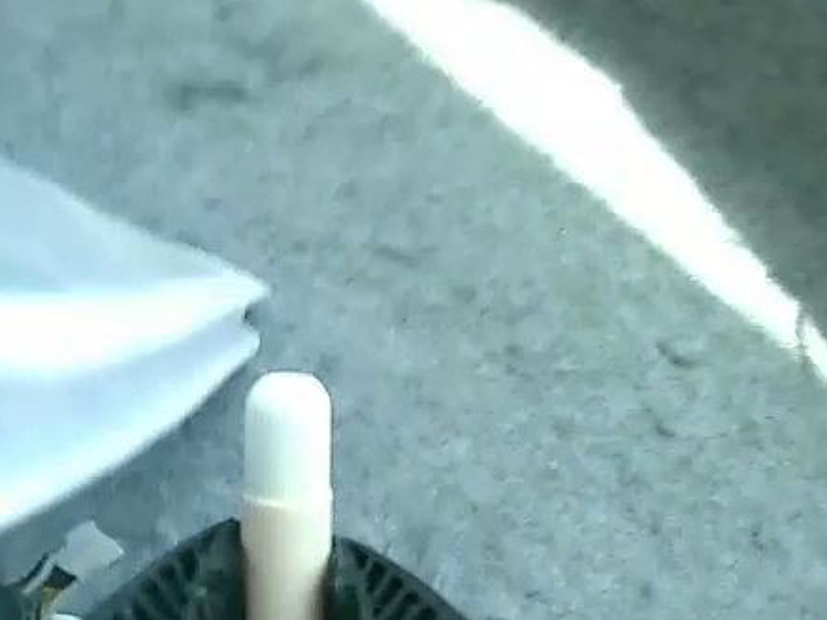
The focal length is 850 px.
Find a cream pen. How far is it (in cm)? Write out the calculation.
Location: (285, 509)
Edge pixels: (247, 608), (321, 608)
Apparent size = 321 - 247 = 74 px
Real size ~ 1.1 cm
Distance from the camera = focal length * real size / apparent size = 850 * 1.1 / 74 = 12.6 cm
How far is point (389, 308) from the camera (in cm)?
28.1
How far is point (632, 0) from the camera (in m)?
0.341
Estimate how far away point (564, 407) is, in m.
0.272
